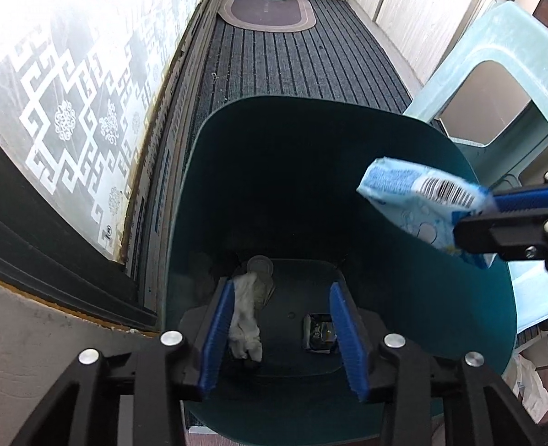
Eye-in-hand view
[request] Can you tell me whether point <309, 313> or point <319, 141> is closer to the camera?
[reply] Point <319, 141>
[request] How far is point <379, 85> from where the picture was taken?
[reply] ~70.4 cm
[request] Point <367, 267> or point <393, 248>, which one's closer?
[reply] Point <393, 248>
